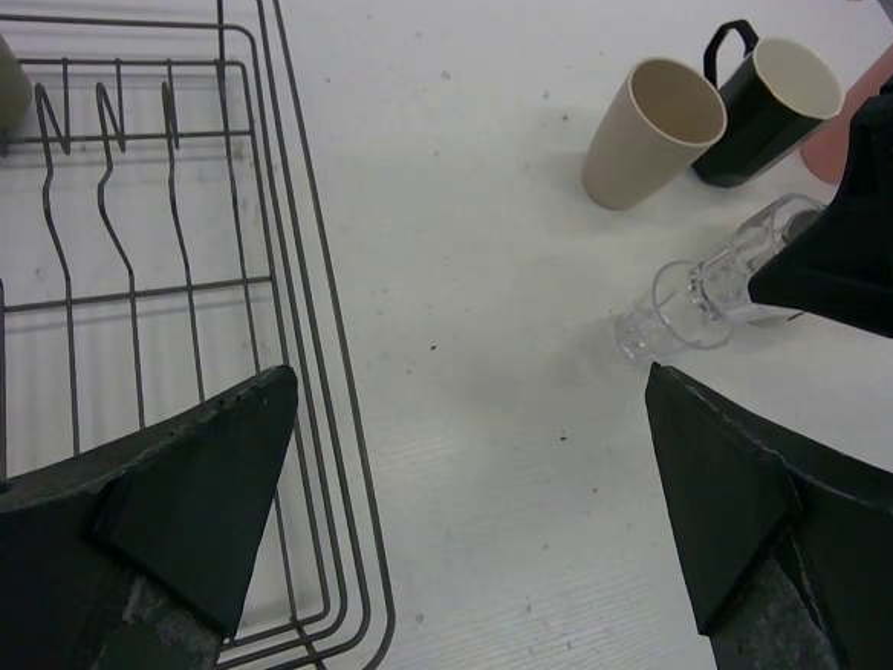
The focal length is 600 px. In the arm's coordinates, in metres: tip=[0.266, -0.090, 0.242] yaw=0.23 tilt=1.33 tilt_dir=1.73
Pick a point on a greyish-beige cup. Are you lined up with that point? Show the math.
Greyish-beige cup: at (678, 103)
Going straight down, the gripper lands at: (369, 525)
Offset right in the picture ≈ 0.191 m
Offset up in the picture ≈ 0.293 m
Picture right, in the arm's axes = (cos(yaw), sin(yaw)) = (cos(0.23), sin(0.23)) = (0.974, 0.228)
Picture up, in the arm's axes = (-sin(yaw), cos(yaw)) = (-0.228, 0.974)
Move = offset right · picture right + offset up · picture up = 0.191 · (0.974, 0.228) + 0.293 · (-0.228, 0.974) = (0.119, 0.329) m
Target = tip + move = (0.266, -0.090) + (0.119, 0.329) = (0.385, 0.239) m
Length of the move = √(0.119² + 0.329²) = 0.350 m
Lined up (within 0.02 m)? 0.350 ≥ 0.02, so no
